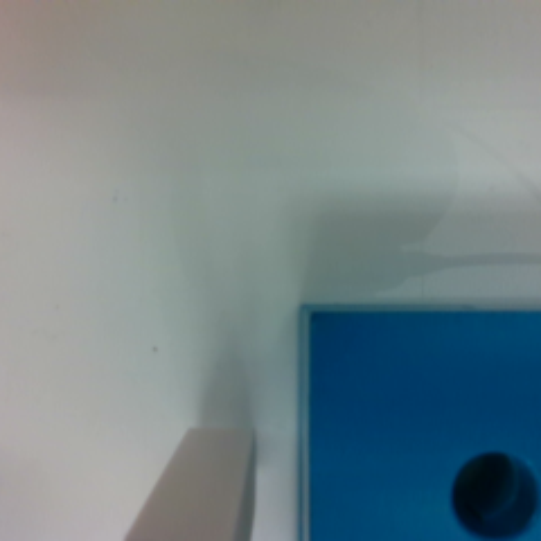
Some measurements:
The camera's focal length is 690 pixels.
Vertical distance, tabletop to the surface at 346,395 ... 0.03 m
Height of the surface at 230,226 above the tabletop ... 0.00 m
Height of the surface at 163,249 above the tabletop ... 0.00 m
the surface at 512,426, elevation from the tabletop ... 0.03 m
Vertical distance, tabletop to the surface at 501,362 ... 0.03 m
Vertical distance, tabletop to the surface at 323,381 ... 0.03 m
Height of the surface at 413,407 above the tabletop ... 0.03 m
